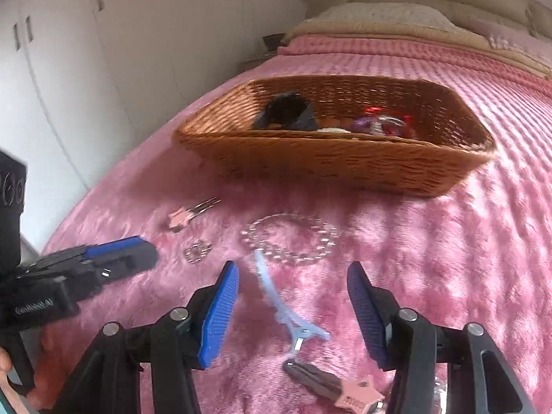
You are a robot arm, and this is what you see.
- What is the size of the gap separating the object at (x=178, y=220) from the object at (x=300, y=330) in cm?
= 7.6
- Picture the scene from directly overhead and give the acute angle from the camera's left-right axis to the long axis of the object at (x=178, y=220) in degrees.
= 53
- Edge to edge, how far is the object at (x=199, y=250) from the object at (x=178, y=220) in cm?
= 2.1
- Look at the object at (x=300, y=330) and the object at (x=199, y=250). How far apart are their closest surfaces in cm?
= 4.3
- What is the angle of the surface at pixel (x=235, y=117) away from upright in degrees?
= 16
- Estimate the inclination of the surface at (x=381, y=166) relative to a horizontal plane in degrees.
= 66
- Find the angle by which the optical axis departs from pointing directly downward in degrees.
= 47
